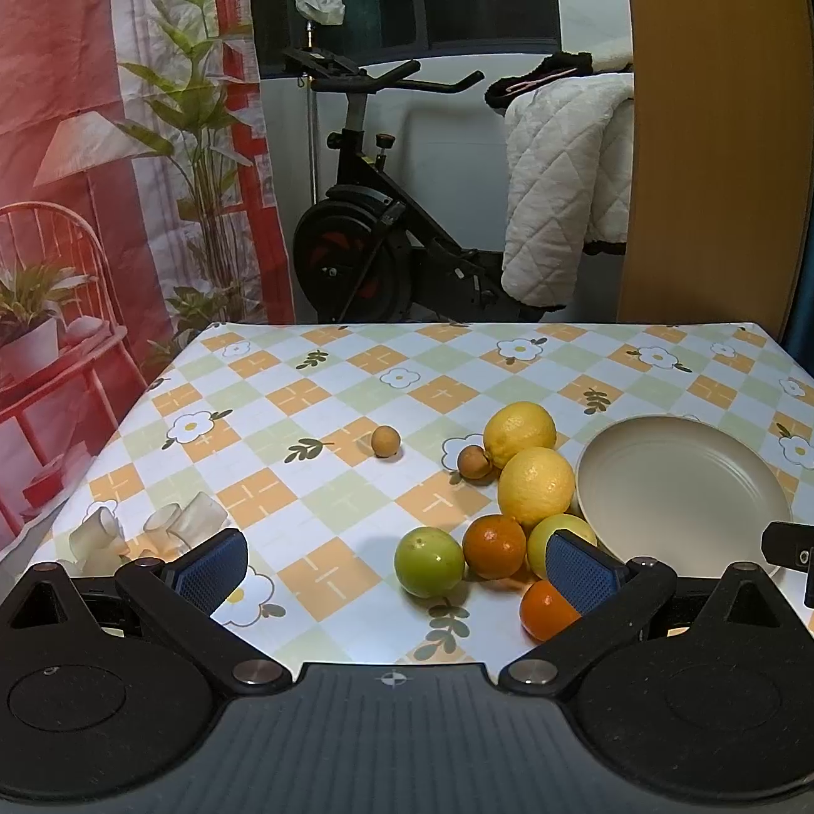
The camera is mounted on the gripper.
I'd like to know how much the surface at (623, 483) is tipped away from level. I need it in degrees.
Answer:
About 4 degrees
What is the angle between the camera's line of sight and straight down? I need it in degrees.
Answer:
About 54 degrees
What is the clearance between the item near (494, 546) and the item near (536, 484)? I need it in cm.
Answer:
About 1 centimetre
